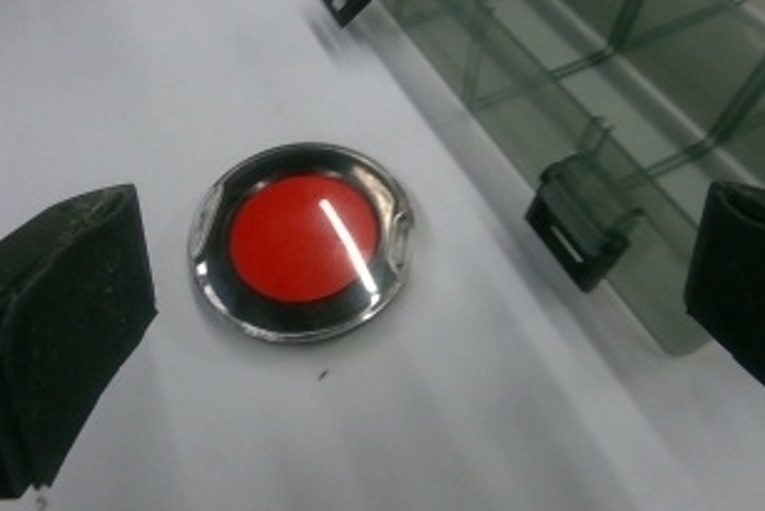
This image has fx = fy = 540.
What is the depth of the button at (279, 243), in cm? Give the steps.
Real span ≈ 5.9 cm
Edges: (190, 243), (407, 243)
Span in the image = 407 - 190 = 217 px
Depth = focal length * real span / span in the image = 540 * 5.9 / 217 = 14.7 cm
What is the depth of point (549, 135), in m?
0.137
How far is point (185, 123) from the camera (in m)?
0.181
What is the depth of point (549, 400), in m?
0.131
